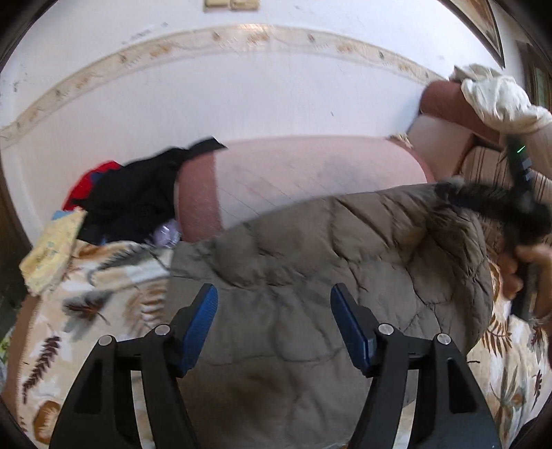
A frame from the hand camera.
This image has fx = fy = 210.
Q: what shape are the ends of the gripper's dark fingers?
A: they narrow to rounded tips.
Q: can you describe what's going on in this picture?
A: a gripper with dark fingers is over a grey garment spread out on a bed with a patterned cover. more clothes and fabric are piled to the left, and a hand holding a black device shows on the right. behind it all is a padded headboard against a pale wall.
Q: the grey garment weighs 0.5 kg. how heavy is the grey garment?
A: the grey garment weighs 0.5 kg.
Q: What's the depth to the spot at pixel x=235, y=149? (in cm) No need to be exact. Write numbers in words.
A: Fifty-two centimetres.
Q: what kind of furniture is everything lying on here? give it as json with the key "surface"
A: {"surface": "bed"}
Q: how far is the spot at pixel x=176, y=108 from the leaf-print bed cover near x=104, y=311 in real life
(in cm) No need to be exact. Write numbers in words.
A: Fifty-six centimetres.
